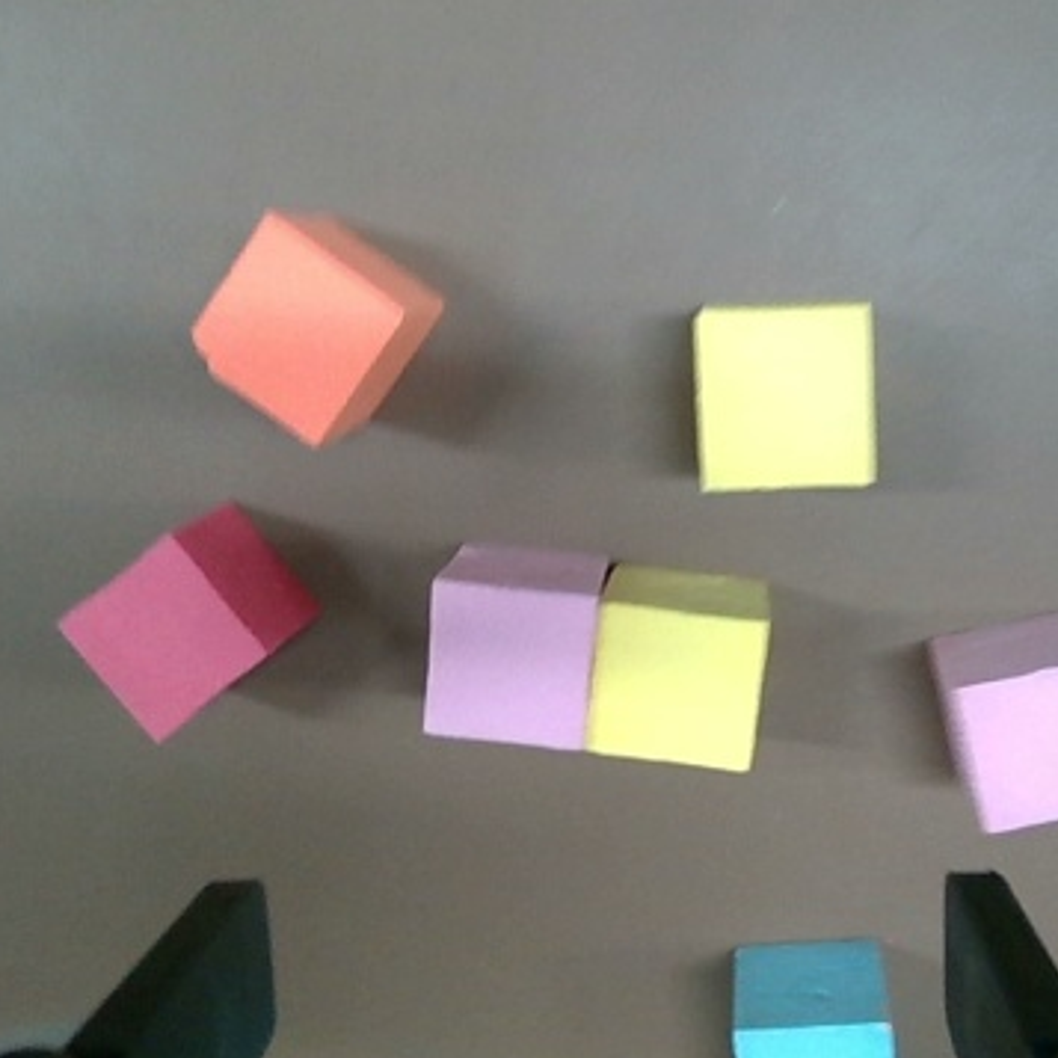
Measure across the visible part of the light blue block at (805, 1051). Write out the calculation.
Actual span ~ 6.3 cm
Edges: (733, 1055), (896, 1048)
Span in pixels = sqrt((896 - 733)**2 + (1055 - 1048)**2) = 163 px
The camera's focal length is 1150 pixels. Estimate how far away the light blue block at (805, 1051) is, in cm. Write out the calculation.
Depth = focal length * actual span / span in pixels = 1150 * 6.3 / 163 = 44.4 cm
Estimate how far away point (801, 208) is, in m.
0.44
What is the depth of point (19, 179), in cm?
45.4
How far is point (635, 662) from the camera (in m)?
0.41
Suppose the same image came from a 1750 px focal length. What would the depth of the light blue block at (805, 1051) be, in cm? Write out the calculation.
Depth = focal length * actual span / span in pixels = 1750 * 6.3 / 163 = 67.6 cm
